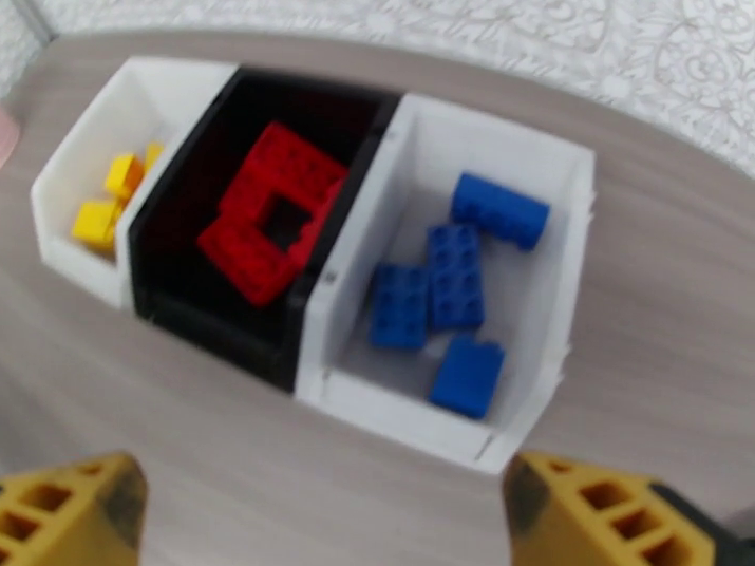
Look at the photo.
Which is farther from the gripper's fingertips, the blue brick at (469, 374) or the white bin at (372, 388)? the blue brick
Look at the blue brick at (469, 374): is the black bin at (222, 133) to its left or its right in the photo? left
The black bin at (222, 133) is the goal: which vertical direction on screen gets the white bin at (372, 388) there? up
